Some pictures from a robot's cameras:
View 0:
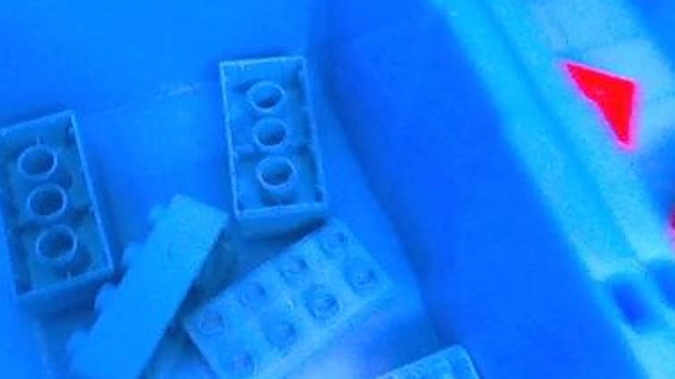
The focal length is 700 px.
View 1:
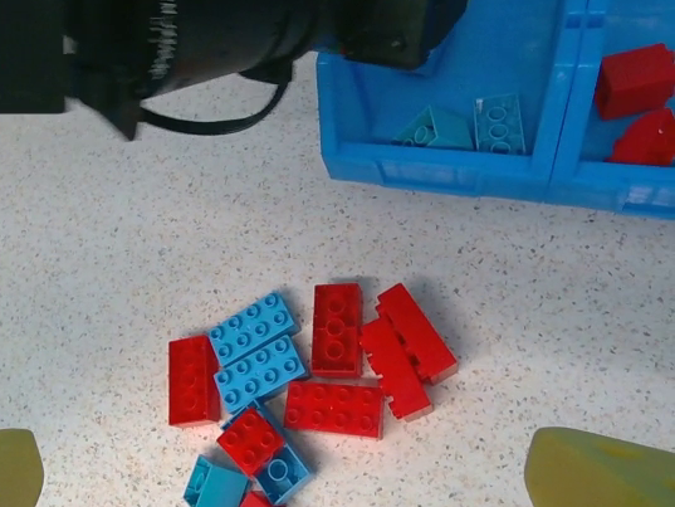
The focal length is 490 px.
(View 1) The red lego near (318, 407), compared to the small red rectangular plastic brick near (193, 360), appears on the right side in the image.
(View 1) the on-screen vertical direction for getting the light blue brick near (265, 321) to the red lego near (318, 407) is down
